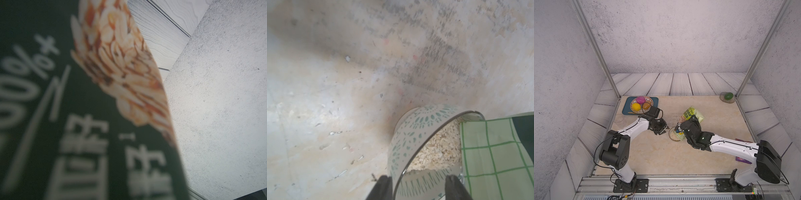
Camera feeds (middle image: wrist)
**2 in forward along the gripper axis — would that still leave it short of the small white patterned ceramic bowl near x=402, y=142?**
no

